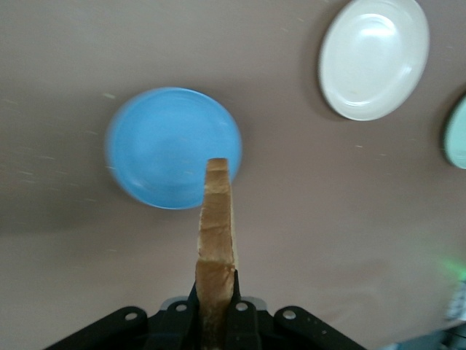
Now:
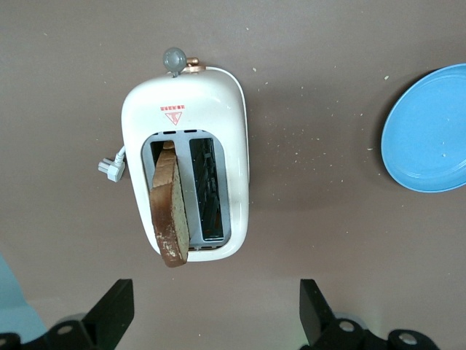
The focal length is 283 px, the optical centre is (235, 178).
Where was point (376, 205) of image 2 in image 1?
[136, 222]
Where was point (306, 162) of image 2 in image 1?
[43, 182]
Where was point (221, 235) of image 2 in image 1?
out of view
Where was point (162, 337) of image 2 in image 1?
out of view
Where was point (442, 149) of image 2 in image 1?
[186, 167]
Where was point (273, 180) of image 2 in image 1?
[7, 202]
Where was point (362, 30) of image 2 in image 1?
[70, 46]
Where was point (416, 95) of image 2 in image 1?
[145, 116]
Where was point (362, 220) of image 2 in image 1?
[126, 237]
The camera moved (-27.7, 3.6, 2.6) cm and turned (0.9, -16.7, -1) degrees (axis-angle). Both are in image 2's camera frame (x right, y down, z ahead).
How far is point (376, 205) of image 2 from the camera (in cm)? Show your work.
Match in image 1: (136, 222)
Lens distortion: small
Without the rotation = (136, 222) rotated by (-0.9, 16.7, 1) degrees = (221, 223)
Parallax in x = 221 − 376 = -155 px
Pixels from centre = 221 − 235 = -14 px
Depth = (focal length × move right − pixels from centre × move ahead) / parallax = (283 × (-27.7) − (-14) × 2.6) / (-155) = (-7839.1 − (-36.4)) / (-155) = -7802.7 / (-155) = 50.3 cm
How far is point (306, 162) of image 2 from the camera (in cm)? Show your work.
Match in image 1: (43, 182)
Lens distortion: small
Without the rotation = (43, 182) rotated by (-0.9, 16.7, 1) degrees = (146, 183)
Parallax in x = 146 − 306 = -160 px
Pixels from centre = 146 − 235 = -89 px
Depth = (focal length × move right − pixels from centre × move ahead) / parallax = (283 × (-27.7) − (-89) × 2.6) / (-160) = (-7839.1 − (-231.4)) / (-160) = -7607.7 / (-160) = 47.5 cm
